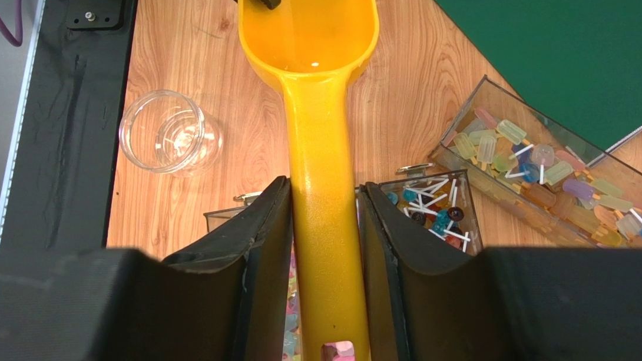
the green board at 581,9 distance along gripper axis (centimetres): 28
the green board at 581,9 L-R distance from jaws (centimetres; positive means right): 26
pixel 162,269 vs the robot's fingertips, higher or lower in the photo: lower
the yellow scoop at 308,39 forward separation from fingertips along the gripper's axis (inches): 3
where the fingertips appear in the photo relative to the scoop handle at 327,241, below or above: above
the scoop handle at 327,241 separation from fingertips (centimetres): 3
